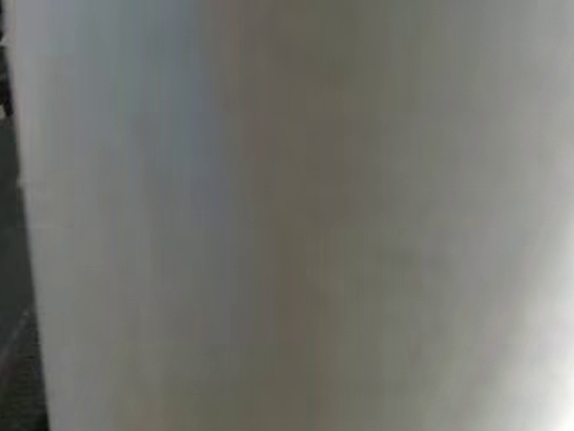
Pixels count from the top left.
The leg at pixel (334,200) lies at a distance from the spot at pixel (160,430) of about 25 mm.
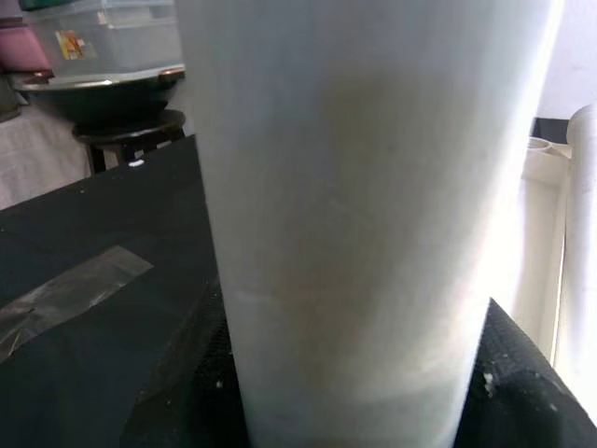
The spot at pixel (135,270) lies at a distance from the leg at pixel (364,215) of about 300 mm.
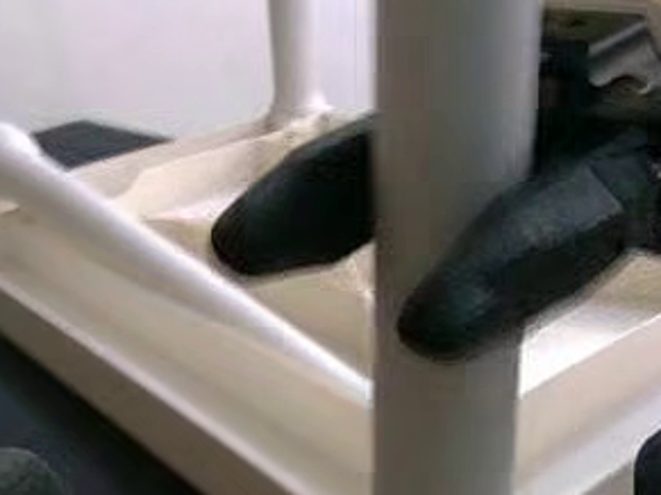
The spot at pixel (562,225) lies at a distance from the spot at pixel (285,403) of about 182 mm.
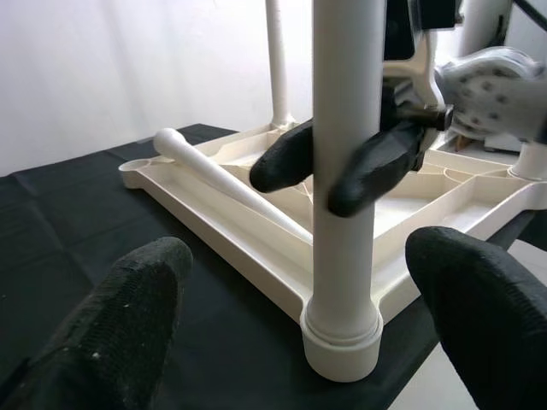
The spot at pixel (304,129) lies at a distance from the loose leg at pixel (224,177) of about 266 mm.
